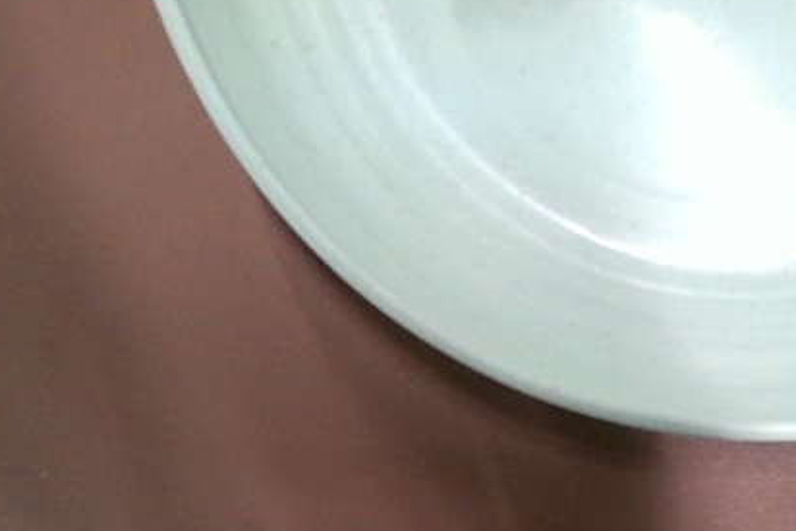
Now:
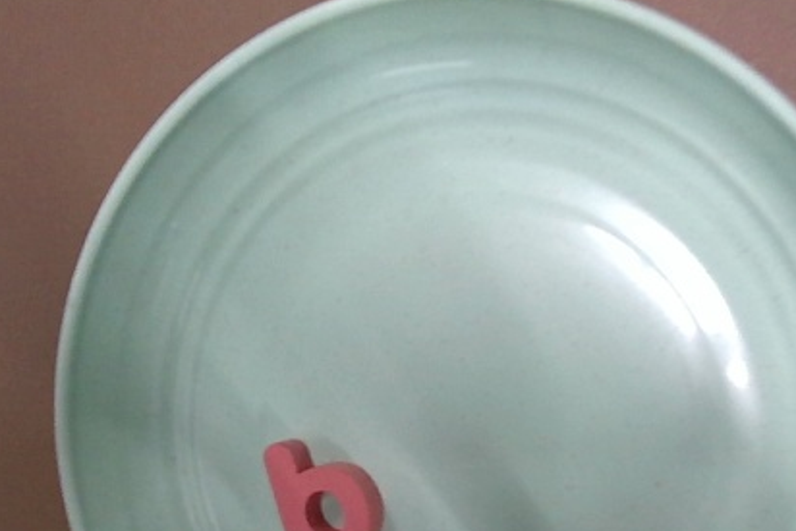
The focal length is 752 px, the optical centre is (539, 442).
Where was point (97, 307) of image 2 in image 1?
out of view
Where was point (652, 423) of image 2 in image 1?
out of view
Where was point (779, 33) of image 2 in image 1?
out of view
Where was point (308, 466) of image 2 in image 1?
out of view
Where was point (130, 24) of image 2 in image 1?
out of view
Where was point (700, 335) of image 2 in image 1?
out of view
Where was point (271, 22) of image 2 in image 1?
out of view
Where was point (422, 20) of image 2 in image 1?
out of view
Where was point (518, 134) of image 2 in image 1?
out of view
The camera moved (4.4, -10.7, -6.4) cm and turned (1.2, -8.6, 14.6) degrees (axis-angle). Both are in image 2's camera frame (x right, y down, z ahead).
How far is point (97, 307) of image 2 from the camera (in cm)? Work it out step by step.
Same point in image 1: out of view, so can't triangulate
Depth by eye ≈ 17.4 cm
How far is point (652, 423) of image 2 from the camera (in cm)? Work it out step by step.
Same point in image 1: out of view, so can't triangulate
Depth by eye ≈ 17.6 cm
